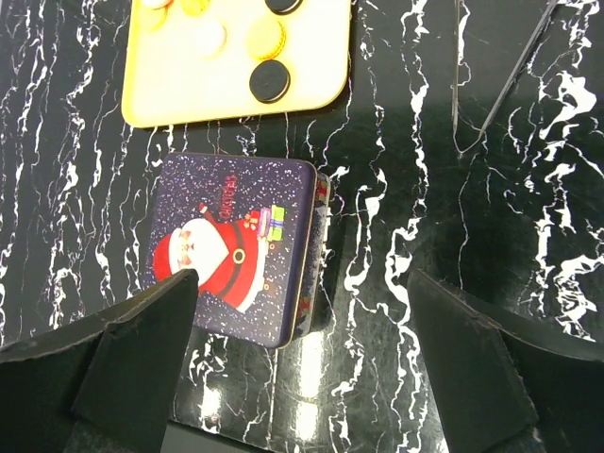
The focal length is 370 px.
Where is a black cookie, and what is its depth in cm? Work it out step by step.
Position in the image: (269, 80)
Edge pixels: (255, 96), (284, 66)
Size in the image = sqrt((284 - 255)^2 + (96 - 66)^2) = 42 px
Actual size: about 4.4 cm
Depth = focal length * actual size / size in the image = 370 * 4.4 / 42 = 38.8 cm
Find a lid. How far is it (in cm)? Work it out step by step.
Position in the image: (231, 217)
Edge pixels: (213, 331), (242, 157)
Size in the image = sqrt((242 - 213)^2 + (331 - 157)^2) = 176 px
Actual size: about 16.4 cm
Depth = focal length * actual size / size in the image = 370 * 16.4 / 176 = 34.5 cm
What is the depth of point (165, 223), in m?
0.374
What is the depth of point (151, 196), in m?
0.468
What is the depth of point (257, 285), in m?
0.327
